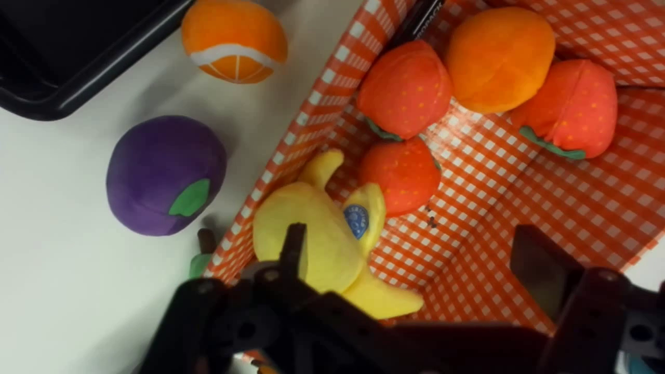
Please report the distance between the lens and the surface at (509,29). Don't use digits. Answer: one hundred ninety-six millimetres
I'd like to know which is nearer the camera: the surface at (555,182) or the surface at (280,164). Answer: the surface at (280,164)
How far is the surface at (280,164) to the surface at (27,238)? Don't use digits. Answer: two hundred sixty-one millimetres
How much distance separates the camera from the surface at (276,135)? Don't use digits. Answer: two hundred seventy millimetres
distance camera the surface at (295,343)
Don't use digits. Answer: ninety-eight millimetres
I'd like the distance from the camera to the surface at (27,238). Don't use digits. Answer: three hundred four millimetres
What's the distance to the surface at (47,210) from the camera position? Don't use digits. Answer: two hundred ninety-five millimetres
